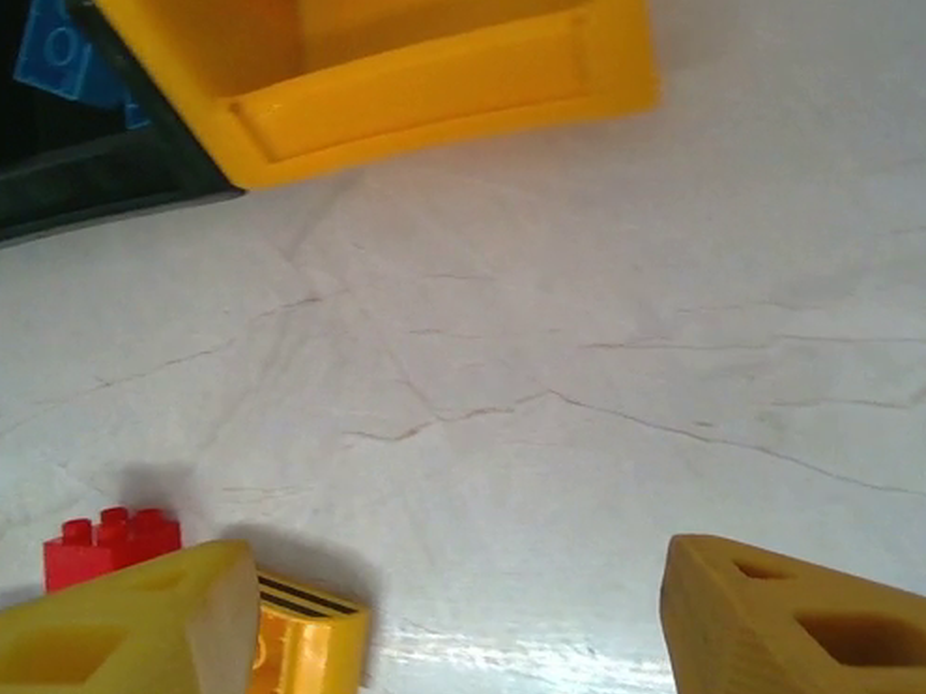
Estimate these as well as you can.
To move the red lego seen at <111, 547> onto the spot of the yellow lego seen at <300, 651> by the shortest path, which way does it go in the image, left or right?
right
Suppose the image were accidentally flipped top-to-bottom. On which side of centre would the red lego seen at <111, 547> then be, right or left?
left
